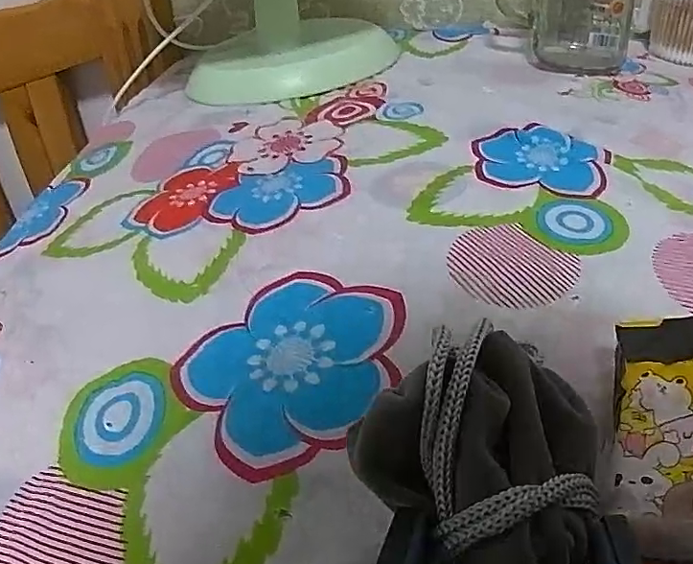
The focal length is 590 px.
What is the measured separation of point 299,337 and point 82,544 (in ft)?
0.35

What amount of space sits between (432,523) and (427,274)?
13.3cm

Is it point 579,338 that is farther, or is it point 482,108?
point 482,108

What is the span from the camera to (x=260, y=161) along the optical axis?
0.33 meters

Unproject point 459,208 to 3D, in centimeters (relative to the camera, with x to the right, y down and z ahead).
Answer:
(5.1, -3.4, 26.8)

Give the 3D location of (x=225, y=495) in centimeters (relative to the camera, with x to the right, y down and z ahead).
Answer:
(-3.9, 6.1, 16.7)

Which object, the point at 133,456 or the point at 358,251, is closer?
the point at 133,456

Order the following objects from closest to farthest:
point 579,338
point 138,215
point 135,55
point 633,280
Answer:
point 579,338
point 633,280
point 138,215
point 135,55

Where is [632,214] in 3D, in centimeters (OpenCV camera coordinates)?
(13.1, -3.5, 25.2)

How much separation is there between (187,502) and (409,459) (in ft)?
0.28

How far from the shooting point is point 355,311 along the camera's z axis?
0.726 feet

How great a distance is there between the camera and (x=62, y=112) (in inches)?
23.56

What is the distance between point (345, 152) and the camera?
32.9 cm

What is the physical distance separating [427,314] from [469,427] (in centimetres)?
10.4

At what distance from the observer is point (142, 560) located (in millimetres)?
153

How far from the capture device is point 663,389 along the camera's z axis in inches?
5.54

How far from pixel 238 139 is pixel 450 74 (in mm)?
164

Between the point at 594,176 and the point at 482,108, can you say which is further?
the point at 482,108

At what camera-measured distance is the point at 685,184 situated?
0.27 meters

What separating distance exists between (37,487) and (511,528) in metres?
0.16

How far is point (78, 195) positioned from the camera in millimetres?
348

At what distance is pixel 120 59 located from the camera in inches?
21.56

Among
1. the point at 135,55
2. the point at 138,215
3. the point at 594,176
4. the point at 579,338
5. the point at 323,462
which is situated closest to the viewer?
the point at 323,462
